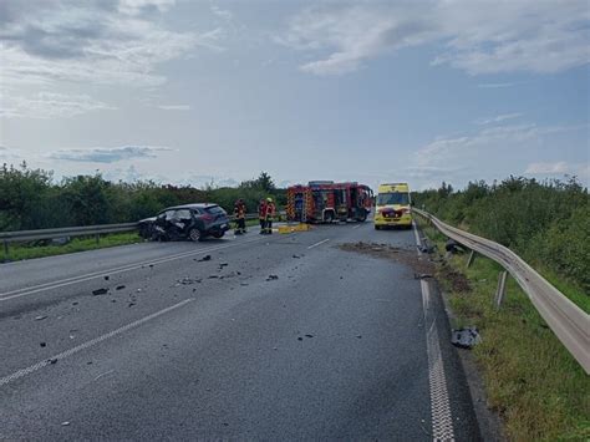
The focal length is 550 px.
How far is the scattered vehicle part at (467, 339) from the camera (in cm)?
649.6
